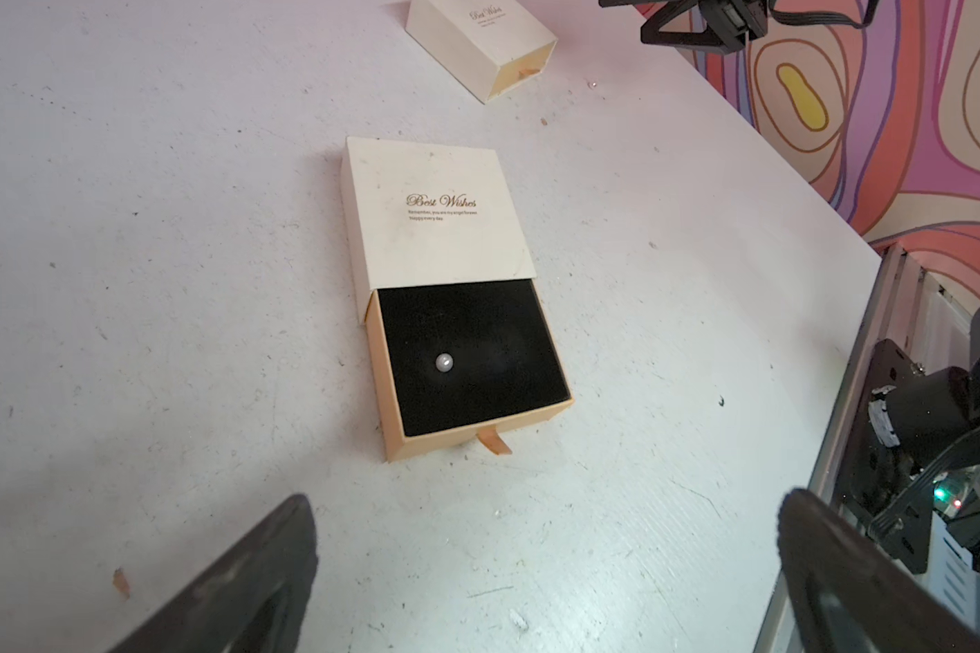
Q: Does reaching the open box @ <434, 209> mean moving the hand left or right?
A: Left
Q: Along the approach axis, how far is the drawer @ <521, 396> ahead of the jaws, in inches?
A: 4in
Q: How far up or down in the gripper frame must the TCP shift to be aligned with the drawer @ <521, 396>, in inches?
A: 3in down
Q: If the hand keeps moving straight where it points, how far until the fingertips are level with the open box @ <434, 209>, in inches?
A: 7in
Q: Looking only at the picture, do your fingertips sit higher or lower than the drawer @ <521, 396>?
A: Lower
